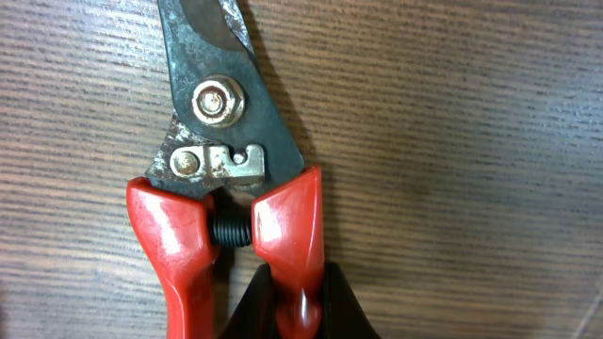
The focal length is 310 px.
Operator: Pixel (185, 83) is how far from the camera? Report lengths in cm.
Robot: The depth of pixel (185, 83) is 7.3 cm.
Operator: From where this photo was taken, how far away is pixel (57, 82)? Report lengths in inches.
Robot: In camera coordinates, pixel (57, 82) has a depth of 3.2 in.
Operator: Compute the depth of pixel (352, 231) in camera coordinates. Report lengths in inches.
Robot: The distance between the lens and pixel (352, 231) is 3.7 in.
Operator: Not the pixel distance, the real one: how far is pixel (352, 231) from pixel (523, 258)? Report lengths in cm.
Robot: From pixel (352, 231) to pixel (523, 258) it is 5.7 cm.
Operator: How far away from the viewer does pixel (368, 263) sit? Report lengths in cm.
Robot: The camera sees pixel (368, 263) at a depth of 9.7 cm.
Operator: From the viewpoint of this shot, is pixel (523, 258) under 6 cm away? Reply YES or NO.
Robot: NO
